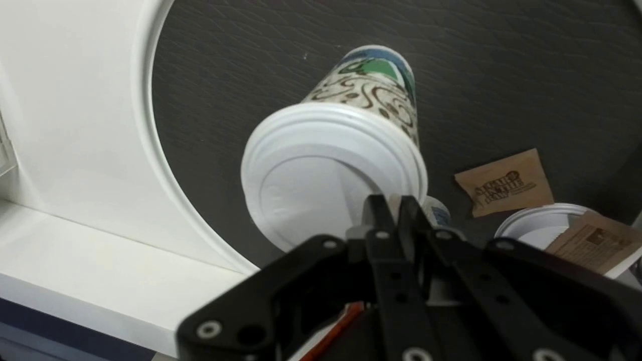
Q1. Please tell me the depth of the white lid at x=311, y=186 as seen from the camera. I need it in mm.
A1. approximately 171 mm

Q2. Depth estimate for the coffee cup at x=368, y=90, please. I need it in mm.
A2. approximately 184 mm

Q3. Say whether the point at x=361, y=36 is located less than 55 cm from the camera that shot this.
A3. yes

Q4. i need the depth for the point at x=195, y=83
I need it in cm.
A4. approximately 31.9 cm

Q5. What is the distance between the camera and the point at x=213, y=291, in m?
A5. approximately 0.484 m

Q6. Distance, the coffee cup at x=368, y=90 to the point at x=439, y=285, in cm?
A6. approximately 10.6 cm

